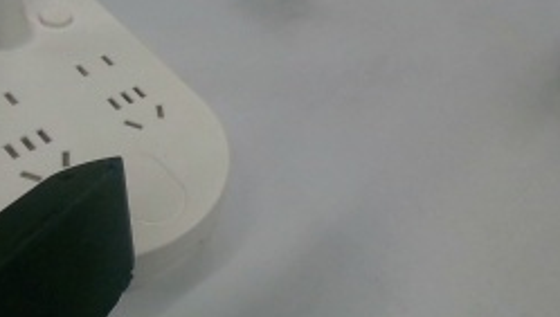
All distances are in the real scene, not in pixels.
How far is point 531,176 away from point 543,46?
0.156m

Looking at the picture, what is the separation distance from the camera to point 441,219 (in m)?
0.262

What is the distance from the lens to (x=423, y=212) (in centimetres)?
26.2

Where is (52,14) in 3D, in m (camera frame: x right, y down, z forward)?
(-0.107, -0.068, 0.237)

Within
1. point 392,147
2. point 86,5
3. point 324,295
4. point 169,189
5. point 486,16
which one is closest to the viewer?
point 169,189

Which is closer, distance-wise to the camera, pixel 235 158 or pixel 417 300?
pixel 417 300

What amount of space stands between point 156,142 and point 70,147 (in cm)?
3.2

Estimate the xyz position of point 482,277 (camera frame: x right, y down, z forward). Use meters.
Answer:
(0.104, 0.061, 0.245)

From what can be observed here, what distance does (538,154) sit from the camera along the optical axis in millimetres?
311

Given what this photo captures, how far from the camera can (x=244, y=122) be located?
0.272 m

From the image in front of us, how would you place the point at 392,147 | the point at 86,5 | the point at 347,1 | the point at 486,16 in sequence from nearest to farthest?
the point at 86,5
the point at 392,147
the point at 347,1
the point at 486,16

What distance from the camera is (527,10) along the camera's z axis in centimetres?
42.1

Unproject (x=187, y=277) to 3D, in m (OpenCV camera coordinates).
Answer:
(-0.039, 0.051, 0.215)

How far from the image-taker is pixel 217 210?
0.202 meters

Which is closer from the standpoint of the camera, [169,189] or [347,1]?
[169,189]

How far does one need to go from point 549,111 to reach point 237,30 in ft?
0.759

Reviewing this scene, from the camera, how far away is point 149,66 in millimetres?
234

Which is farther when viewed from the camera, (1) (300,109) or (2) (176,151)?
(1) (300,109)

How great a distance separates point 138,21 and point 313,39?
4.41 inches

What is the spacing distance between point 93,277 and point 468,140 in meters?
0.271

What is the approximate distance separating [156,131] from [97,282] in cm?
13.7

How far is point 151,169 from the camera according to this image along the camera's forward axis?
20.1 cm

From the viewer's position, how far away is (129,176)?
197 mm
